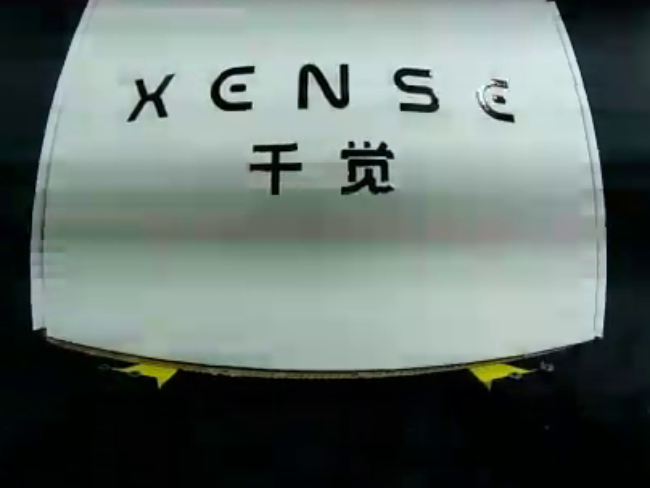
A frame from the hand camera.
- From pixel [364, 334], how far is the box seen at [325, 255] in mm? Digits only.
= 21
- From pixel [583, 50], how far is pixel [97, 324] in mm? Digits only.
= 259
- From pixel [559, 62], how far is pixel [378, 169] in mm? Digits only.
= 79
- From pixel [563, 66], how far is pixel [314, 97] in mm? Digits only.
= 87
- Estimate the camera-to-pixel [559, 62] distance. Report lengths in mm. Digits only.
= 82
